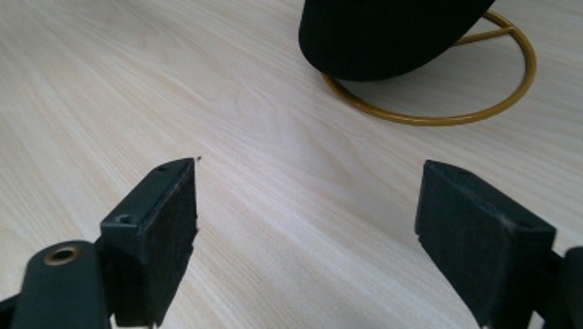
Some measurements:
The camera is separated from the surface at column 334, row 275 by 18 centimetres.
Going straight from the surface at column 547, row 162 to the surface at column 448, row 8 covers 12 centimetres.
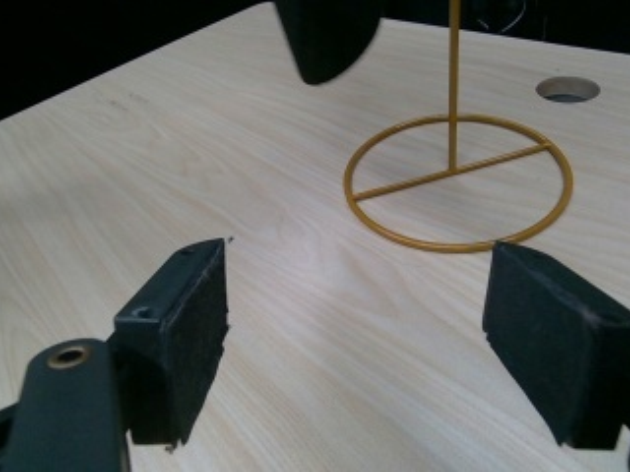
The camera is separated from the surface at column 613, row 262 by 24 centimetres.
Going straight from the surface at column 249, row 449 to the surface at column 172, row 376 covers 16 centimetres.
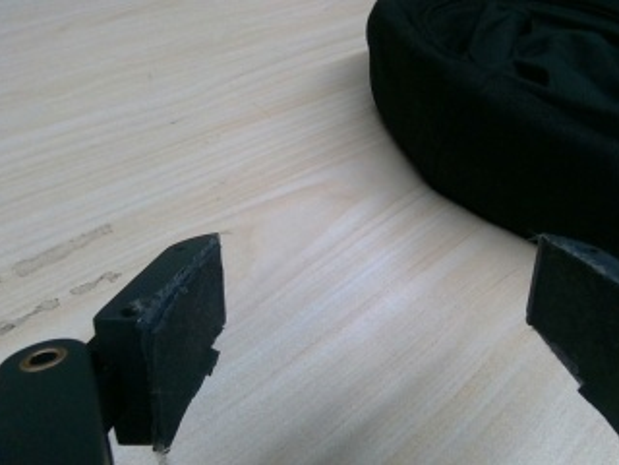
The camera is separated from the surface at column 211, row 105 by 26 centimetres.
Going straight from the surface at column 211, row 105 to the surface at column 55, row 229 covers 11 centimetres.
